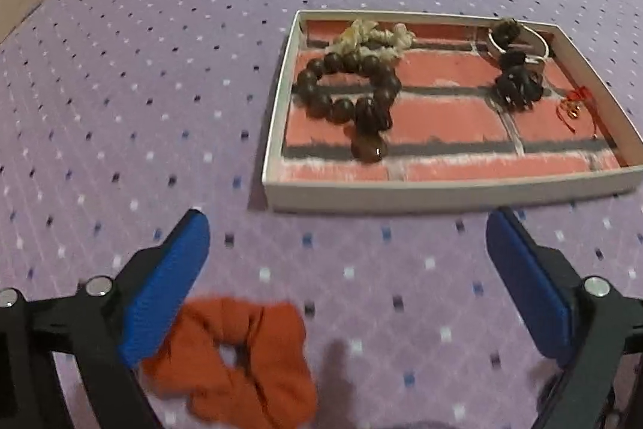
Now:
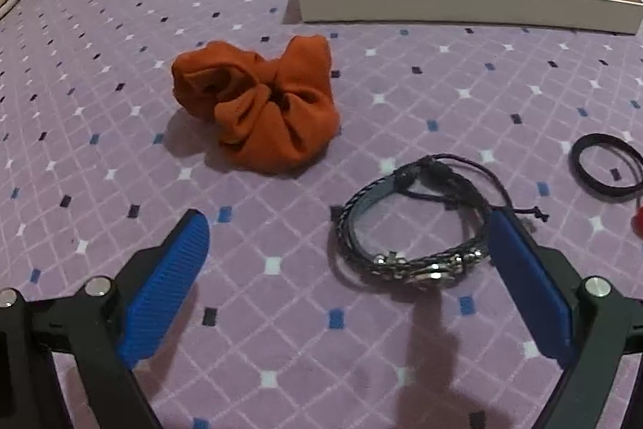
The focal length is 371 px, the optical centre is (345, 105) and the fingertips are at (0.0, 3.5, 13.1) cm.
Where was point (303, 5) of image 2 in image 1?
[272, 197]
